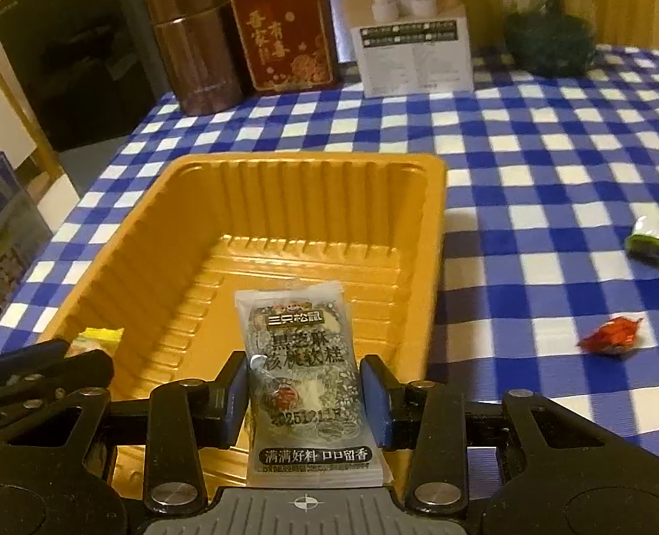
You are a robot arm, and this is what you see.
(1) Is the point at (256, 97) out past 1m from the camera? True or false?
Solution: false
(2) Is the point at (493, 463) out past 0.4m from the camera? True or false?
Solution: false
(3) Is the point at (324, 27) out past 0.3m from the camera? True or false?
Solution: true
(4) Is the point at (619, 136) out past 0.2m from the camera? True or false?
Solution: true
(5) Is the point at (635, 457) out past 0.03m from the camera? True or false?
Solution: true
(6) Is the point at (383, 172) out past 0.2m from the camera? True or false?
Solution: true
